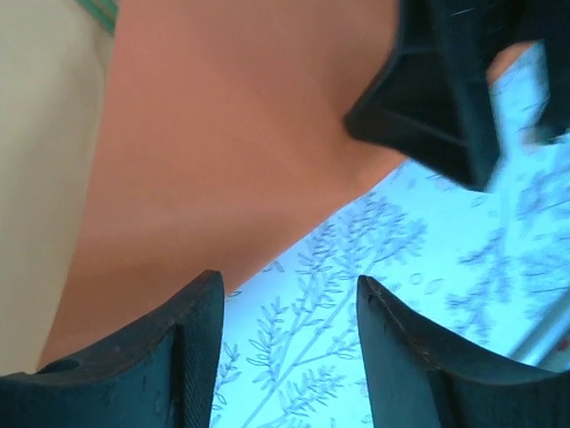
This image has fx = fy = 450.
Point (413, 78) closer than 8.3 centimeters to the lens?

Nope.

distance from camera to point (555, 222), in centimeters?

26.6 centimeters.

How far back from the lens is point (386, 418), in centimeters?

10.2 centimeters.

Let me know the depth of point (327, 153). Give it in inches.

9.2 inches.

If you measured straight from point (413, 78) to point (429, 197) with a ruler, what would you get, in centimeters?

9.4 centimeters.

